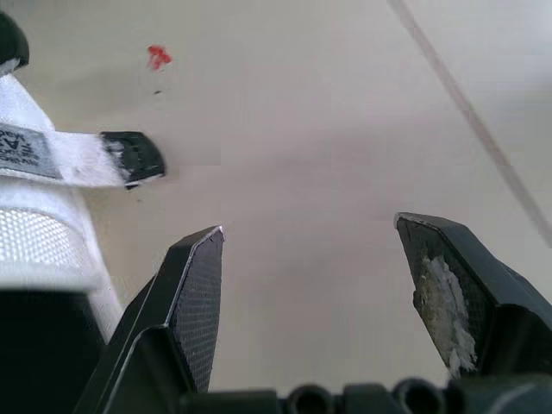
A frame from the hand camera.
Q1. Depth estimate for the spot at pixel (462, 233), please. Use cm. Just the number.
A1. 7.5

Q2. Depth estimate for the spot at pixel (17, 108), please. Use cm. Just the number.
A2. 12.4

Q3. Depth estimate for the spot at pixel (147, 81), please. Use cm. Just the number.
A3. 15.8

Q4. Depth estimate for the spot at pixel (191, 335), please. Use cm. Just the number.
A4. 6.8

Q5. Depth estimate for the spot at pixel (426, 235), please. Use cm. Just the number.
A5. 8.2

Q6. Depth estimate for the spot at pixel (473, 144), please. Use cm. Just the number.
A6. 16.3

